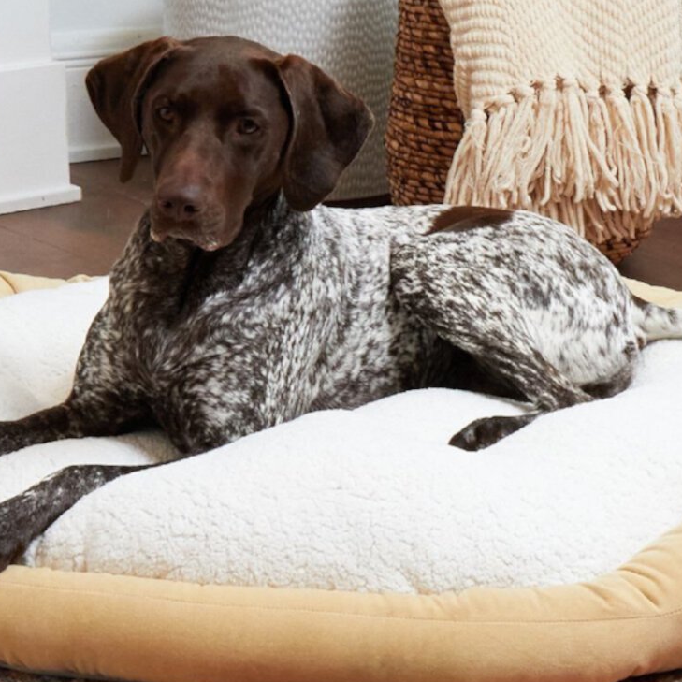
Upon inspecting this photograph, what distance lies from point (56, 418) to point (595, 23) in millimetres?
1585

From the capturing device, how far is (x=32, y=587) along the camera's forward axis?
214 centimetres

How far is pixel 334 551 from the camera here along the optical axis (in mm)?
2141

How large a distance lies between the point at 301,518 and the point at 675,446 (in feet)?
1.53

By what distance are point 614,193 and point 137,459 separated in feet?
4.92

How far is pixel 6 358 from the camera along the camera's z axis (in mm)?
2787

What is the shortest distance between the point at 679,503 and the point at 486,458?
22 centimetres

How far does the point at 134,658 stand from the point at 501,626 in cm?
36

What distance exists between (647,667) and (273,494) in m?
0.41

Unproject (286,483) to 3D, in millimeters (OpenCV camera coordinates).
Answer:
(-56, 146, 2201)

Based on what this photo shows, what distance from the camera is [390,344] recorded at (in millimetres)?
2638

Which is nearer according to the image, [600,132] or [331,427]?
[331,427]

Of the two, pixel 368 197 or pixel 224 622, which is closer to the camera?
pixel 224 622

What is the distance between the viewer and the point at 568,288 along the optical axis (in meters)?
2.68

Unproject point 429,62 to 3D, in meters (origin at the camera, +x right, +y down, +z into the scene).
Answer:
(0.16, -0.51, 3.88)

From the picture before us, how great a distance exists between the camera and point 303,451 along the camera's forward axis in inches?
88.9

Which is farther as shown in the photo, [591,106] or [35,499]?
[591,106]

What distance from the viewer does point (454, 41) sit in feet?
12.2

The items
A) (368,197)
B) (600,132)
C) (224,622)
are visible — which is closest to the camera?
(224,622)

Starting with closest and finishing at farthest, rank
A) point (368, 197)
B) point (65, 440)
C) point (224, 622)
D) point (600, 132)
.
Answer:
point (224, 622) → point (65, 440) → point (600, 132) → point (368, 197)

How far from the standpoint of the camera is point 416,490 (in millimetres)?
2176

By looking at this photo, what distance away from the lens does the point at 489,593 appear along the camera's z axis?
2099 millimetres

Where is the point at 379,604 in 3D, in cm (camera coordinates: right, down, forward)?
(4, 26, 209)
